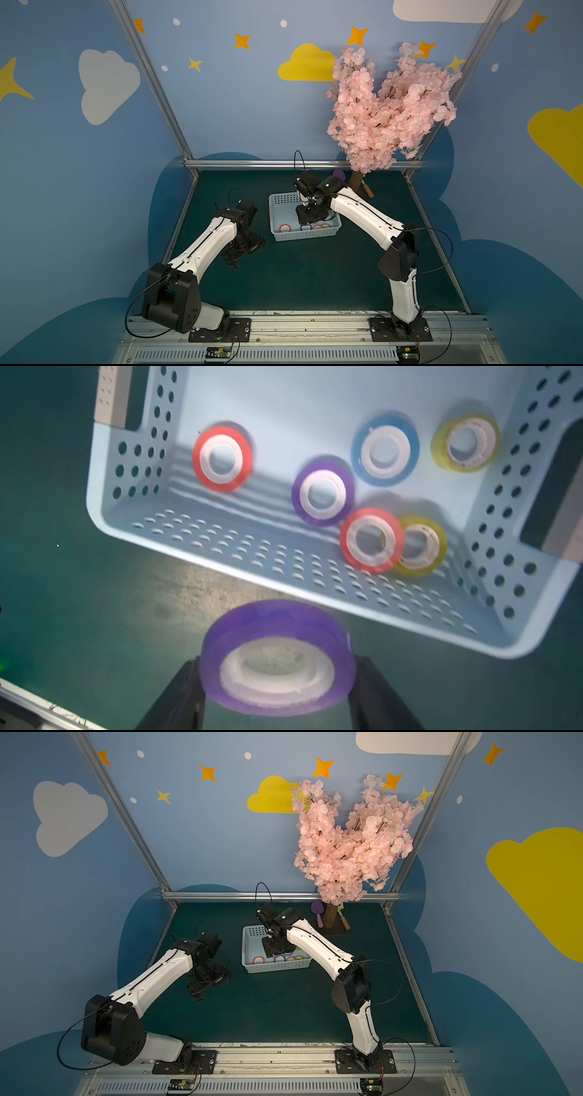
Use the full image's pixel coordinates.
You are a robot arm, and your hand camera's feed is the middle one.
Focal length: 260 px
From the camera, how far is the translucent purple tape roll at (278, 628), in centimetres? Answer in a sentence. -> From where the picture was taken, the translucent purple tape roll at (278, 628) is about 8 cm away.
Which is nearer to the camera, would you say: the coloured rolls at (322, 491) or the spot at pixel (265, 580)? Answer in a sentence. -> Of the coloured rolls at (322, 491) and the spot at pixel (265, 580), nearest the camera position is the spot at pixel (265, 580).
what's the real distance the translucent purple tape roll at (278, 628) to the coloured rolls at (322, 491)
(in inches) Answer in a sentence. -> The straight-line distance between the translucent purple tape roll at (278, 628) and the coloured rolls at (322, 491) is 7 in.
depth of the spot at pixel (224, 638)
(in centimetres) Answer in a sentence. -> The spot at pixel (224, 638) has a depth from the camera of 8 cm.
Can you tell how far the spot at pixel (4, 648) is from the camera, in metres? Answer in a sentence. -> The distance from the camera to the spot at pixel (4, 648) is 0.27 m.
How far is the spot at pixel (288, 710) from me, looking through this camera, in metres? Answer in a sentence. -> In this image, the depth of the spot at pixel (288, 710) is roughly 0.10 m.
